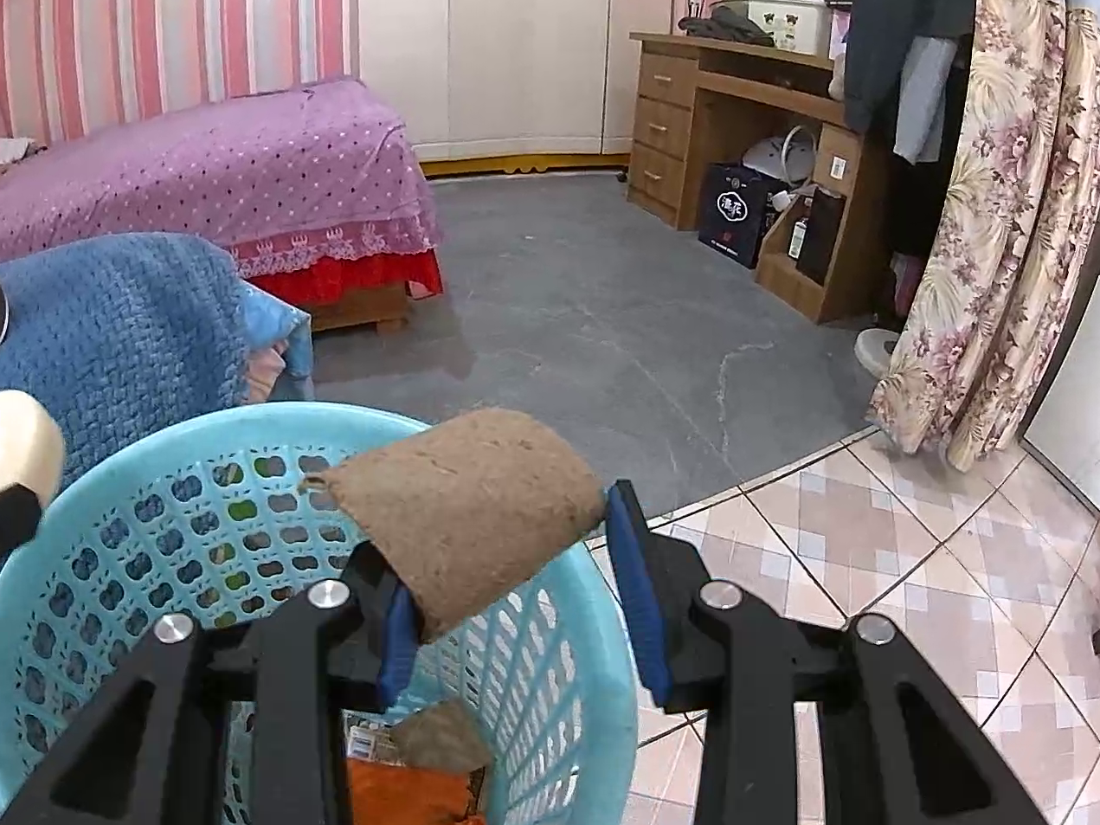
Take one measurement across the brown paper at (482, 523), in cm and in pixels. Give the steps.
Actual span ≈ 3.8 cm
Edge pixels: (414, 436), (526, 579)
Span in pixels = √((526 − 414)² + (579 − 436)²) = 182 px
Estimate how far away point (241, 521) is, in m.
0.242
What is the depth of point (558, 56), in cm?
225.8
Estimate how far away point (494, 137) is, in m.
2.389
